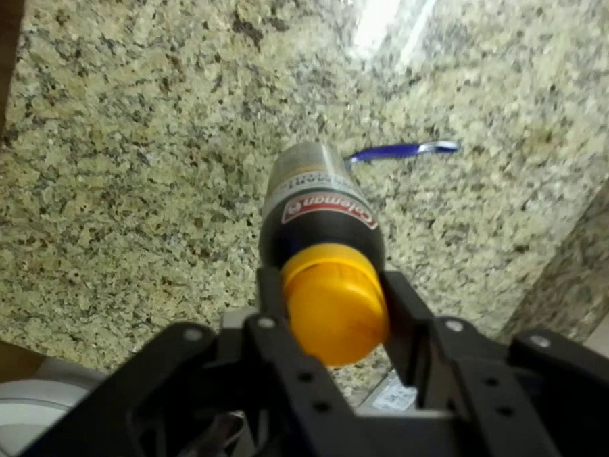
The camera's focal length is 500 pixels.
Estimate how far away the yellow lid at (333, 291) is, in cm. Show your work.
Real size ≈ 3.9 cm
Edge pixels: (323, 243), (348, 363)
Size in pixels = √((348 − 323)² + (363 − 243)²) = 123 px
Depth = focal length × real size ÷ size in pixels = 500 × 3.9 ÷ 123 = 15.9 cm
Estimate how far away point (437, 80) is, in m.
0.434
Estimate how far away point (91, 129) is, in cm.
46.6
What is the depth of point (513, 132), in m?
0.448
